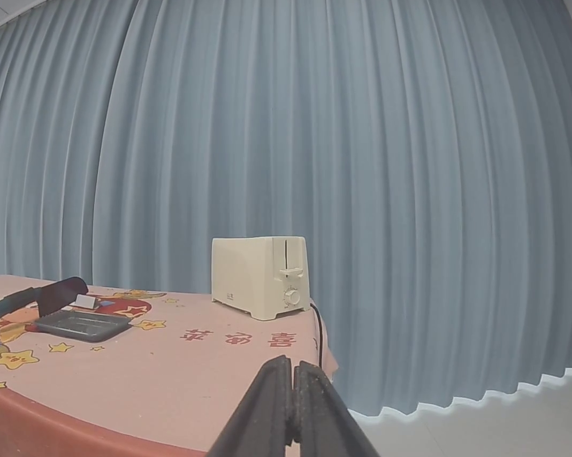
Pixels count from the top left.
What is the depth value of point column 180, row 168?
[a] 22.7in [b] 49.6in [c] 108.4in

b

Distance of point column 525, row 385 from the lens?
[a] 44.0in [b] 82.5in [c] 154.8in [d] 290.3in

a

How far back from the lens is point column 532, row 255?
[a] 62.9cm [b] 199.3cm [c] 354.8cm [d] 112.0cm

d

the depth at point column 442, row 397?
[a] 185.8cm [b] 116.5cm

b

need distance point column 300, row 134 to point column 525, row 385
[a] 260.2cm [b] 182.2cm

b

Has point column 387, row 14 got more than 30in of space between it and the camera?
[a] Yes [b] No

a

